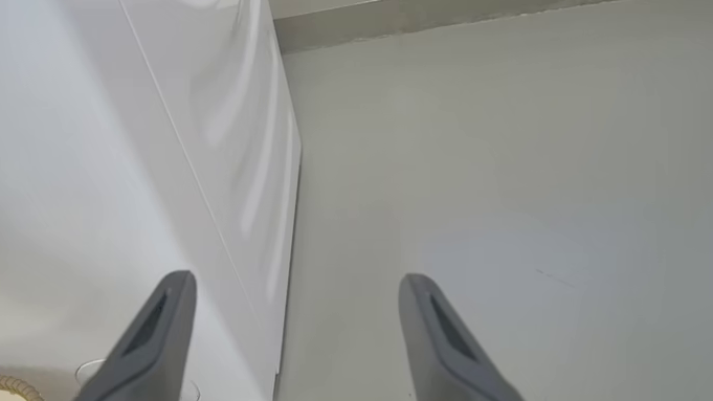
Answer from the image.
nearer of pixel (416, 134) and pixel (116, 121): pixel (116, 121)
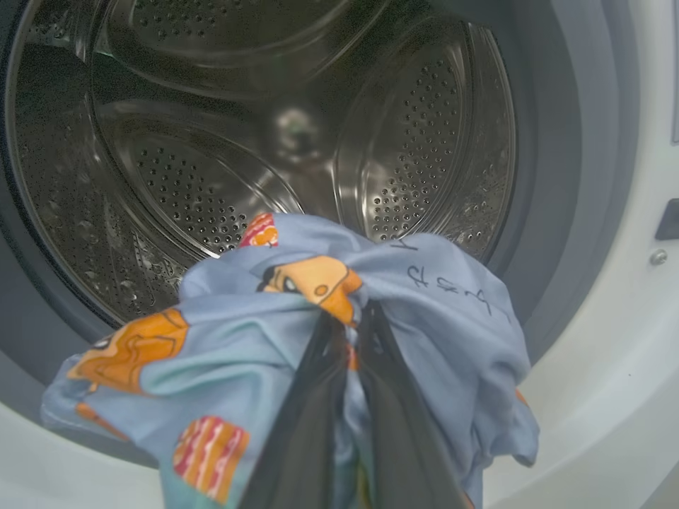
nearer of the steel drum at (213, 149) and pixel (572, 48): pixel (572, 48)
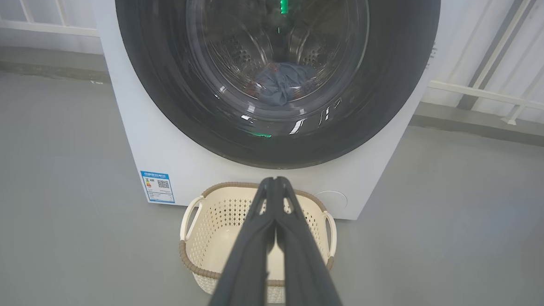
nearer of pixel (532, 121) and pixel (47, 26): pixel (47, 26)
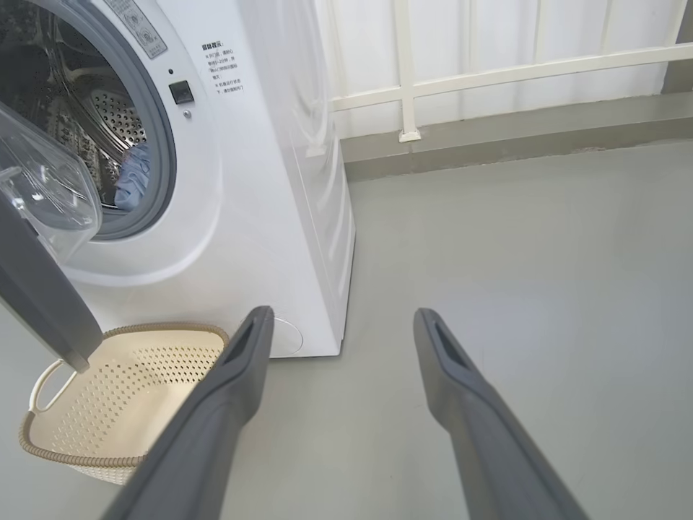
nearer of pixel (379, 287) and the basket at (131, 383): basket at (131, 383)
